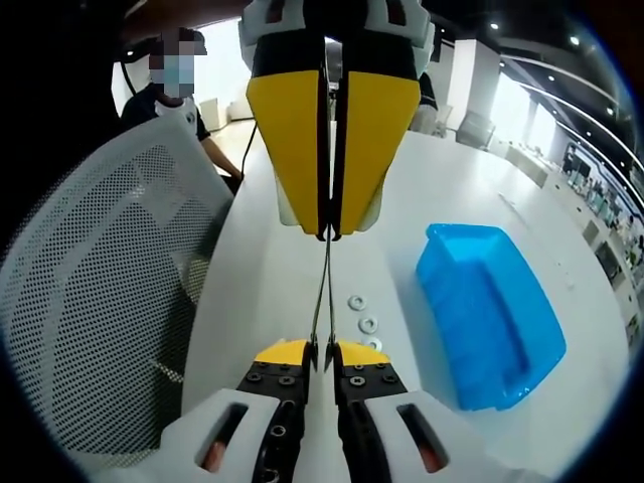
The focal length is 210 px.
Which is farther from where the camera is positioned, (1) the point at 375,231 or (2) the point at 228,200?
(2) the point at 228,200

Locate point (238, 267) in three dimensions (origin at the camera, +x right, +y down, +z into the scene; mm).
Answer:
(-83, 20, 195)

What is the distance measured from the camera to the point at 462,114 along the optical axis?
2494 millimetres

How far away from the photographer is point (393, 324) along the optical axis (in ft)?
0.53

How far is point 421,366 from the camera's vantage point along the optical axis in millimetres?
134

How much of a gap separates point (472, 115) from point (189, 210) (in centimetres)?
288.5

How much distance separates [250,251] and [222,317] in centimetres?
7.8

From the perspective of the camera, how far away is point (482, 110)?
89.99 inches

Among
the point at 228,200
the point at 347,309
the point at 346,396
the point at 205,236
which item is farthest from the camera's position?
the point at 228,200

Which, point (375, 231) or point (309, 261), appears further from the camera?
point (375, 231)

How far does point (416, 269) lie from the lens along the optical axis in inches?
8.00

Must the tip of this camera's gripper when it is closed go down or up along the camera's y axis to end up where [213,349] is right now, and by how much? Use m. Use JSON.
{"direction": "down", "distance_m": 0.018}

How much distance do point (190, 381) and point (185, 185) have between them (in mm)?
205

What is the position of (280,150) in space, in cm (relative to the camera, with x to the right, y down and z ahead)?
(-1.2, -2.5, 5.1)

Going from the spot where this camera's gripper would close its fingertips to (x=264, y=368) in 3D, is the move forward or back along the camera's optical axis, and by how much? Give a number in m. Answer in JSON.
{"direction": "back", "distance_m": 0.048}

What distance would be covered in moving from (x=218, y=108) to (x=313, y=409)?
4230mm

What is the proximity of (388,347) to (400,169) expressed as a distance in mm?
350

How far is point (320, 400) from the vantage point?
117 mm

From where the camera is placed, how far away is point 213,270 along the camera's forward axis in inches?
7.44

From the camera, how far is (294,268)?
0.20 m

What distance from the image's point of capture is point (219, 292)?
173mm

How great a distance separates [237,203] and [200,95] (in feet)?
14.33

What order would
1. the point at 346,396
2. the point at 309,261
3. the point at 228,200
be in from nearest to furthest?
the point at 346,396 < the point at 309,261 < the point at 228,200

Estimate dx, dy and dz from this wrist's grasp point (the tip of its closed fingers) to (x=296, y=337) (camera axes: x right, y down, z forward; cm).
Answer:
(-2.6, 0.8, 2.5)

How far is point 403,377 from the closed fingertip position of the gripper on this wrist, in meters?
0.07

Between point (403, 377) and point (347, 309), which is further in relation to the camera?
point (347, 309)

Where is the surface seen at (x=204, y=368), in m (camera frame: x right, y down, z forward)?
(-0.090, 0.092, 0.122)
